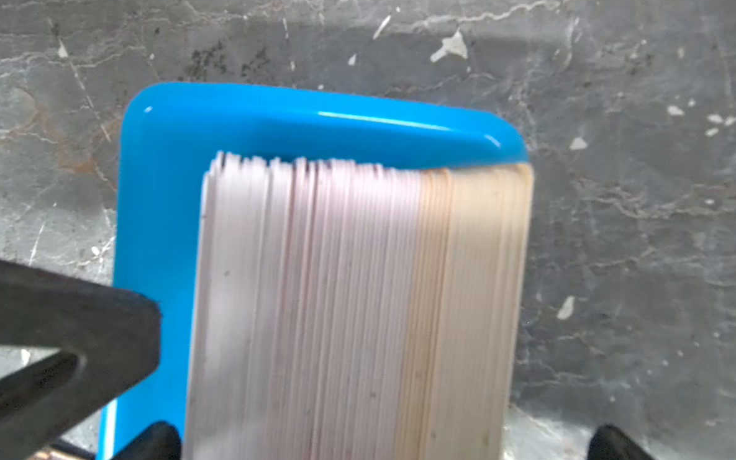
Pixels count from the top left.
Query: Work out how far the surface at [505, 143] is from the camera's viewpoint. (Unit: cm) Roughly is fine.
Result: Relative to the camera, the surface at [505, 143] sits at a depth of 8 cm.
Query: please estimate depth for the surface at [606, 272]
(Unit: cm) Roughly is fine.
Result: The distance from the camera to the surface at [606, 272] is 12 cm.
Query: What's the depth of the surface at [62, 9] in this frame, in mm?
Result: Looking through the camera, the surface at [62, 9] is about 153 mm away.
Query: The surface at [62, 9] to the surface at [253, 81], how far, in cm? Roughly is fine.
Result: The segment joining the surface at [62, 9] and the surface at [253, 81] has a length of 8 cm.
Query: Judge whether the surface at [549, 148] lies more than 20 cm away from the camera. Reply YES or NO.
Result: NO
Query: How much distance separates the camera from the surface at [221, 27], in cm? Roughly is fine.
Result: The surface at [221, 27] appears at a camera distance of 14 cm.
